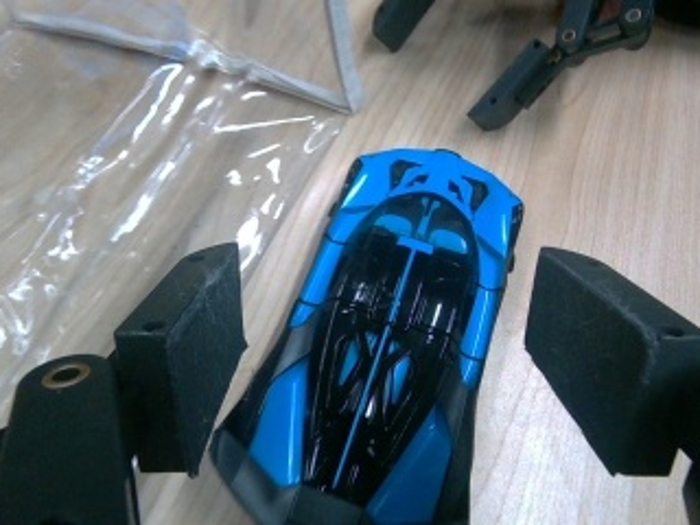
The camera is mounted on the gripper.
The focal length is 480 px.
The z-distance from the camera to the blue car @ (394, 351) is 0.143 m.
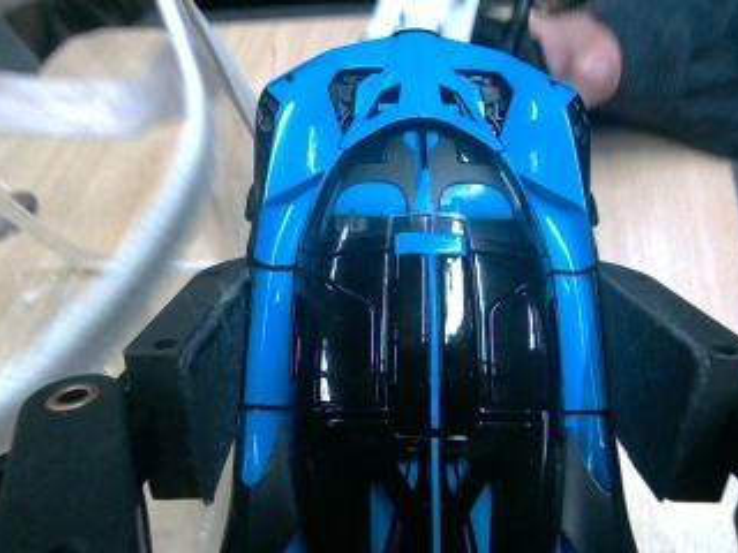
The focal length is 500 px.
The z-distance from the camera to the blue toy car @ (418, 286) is 0.081 m.
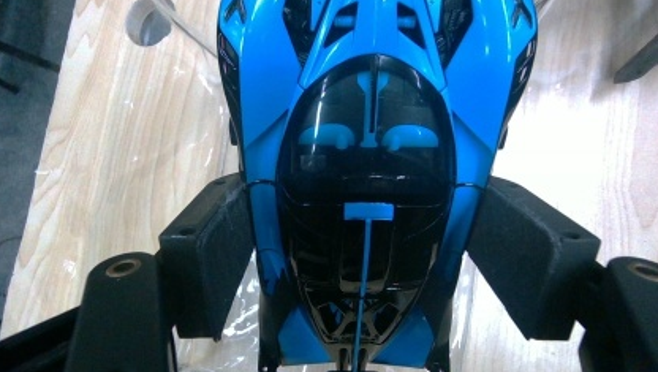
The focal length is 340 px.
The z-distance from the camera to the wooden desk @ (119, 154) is 0.297 m.
